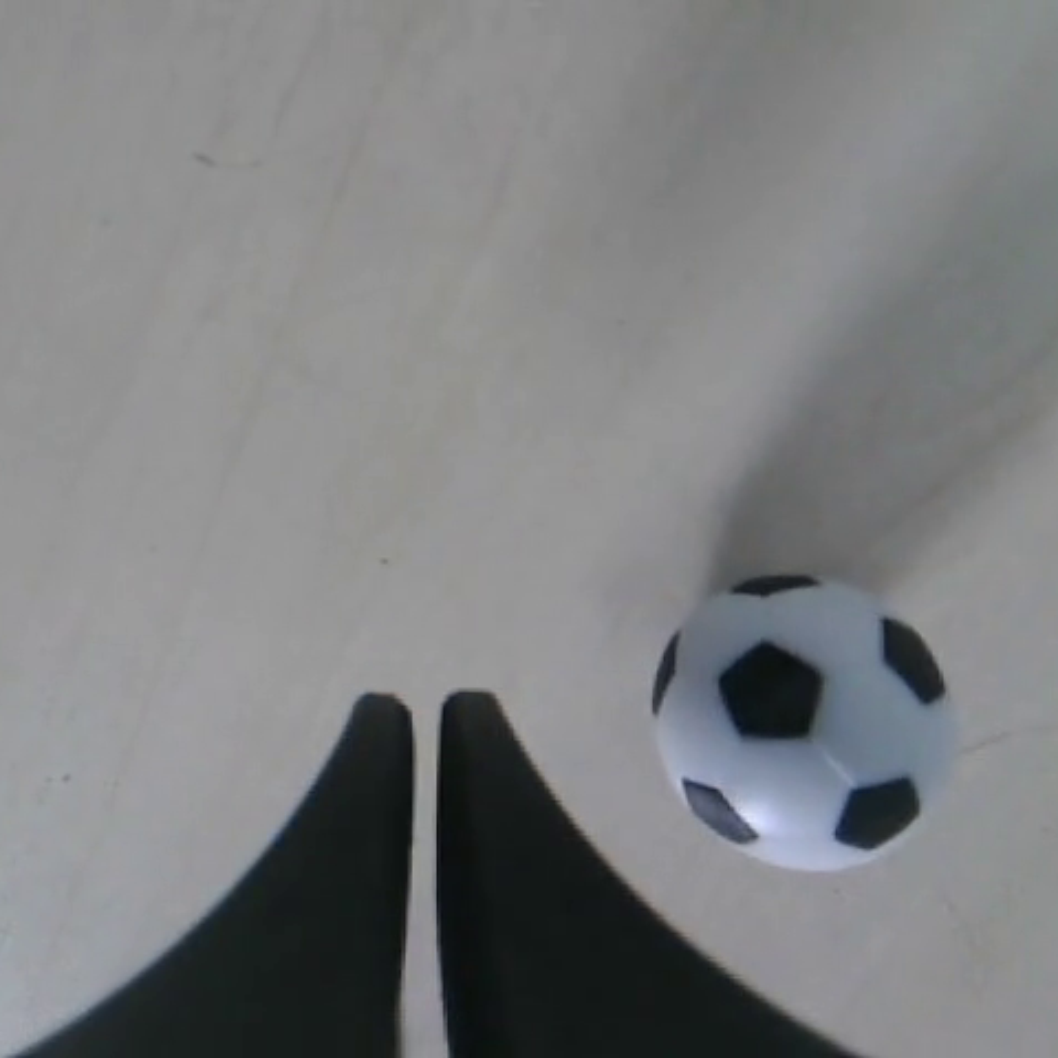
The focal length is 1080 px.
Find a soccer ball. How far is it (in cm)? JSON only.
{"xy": [807, 732], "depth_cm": 12.1}
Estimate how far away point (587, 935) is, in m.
0.073
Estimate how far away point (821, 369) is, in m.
0.138
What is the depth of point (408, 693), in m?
0.149
